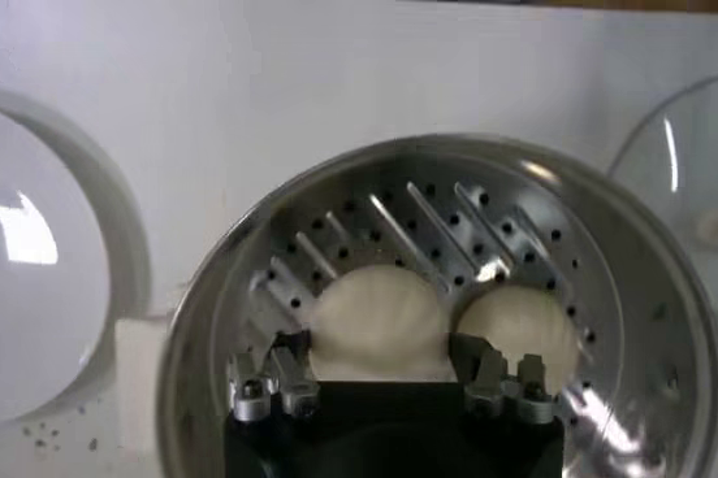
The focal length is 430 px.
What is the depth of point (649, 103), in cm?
41.0
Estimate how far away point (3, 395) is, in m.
0.430
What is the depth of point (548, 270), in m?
0.279
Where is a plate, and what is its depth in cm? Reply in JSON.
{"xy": [22, 257], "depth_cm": 41.2}
